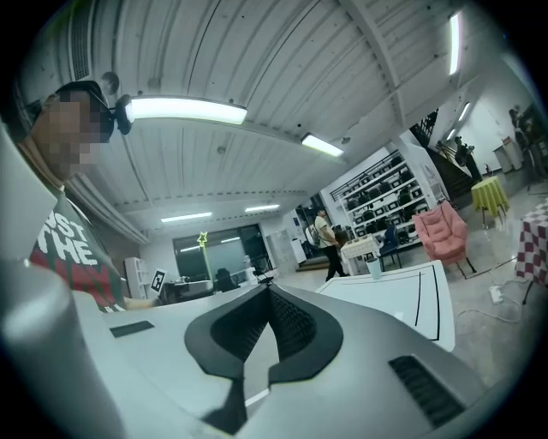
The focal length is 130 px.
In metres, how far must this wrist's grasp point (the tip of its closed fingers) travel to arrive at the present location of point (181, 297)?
0.284

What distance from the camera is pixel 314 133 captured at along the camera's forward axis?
2109mm

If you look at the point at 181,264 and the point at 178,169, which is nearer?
the point at 178,169

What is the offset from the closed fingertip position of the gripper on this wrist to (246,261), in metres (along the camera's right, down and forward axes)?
(-0.970, 1.485, 4.336)

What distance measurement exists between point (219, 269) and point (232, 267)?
63.4 cm

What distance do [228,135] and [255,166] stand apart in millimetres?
978

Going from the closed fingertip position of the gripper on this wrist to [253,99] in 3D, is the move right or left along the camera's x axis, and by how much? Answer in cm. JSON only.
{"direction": "left", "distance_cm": 23.6}

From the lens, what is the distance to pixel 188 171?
1.971 metres

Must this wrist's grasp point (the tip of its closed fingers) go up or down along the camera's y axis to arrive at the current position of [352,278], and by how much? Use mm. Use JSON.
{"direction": "down", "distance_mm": 392}

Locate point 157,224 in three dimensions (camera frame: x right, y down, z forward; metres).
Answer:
(-3.467, 0.155, 3.114)

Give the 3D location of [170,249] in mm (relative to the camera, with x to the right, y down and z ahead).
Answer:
(-3448, 1039, 3610)

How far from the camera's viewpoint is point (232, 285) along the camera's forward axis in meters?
3.849

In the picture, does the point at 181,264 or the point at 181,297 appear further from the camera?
the point at 181,264

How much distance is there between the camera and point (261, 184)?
3.372 m

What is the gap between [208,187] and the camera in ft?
8.654

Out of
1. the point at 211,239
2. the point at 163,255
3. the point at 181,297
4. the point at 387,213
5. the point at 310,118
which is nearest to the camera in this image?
the point at 181,297

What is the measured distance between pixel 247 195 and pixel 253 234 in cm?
230.8

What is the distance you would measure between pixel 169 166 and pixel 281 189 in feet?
9.946

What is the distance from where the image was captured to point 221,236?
4765 millimetres

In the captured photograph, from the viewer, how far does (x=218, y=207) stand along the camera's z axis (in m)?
3.682

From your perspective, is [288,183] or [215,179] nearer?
[215,179]

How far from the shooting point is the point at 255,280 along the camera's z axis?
13.672 feet

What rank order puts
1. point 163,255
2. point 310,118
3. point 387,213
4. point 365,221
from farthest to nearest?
point 163,255 → point 365,221 → point 387,213 → point 310,118

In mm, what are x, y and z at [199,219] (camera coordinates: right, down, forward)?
(-2501, 30, 3993)

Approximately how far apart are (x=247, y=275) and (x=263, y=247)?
145.2 centimetres

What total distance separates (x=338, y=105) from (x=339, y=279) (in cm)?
249.0

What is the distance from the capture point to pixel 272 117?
1599 millimetres
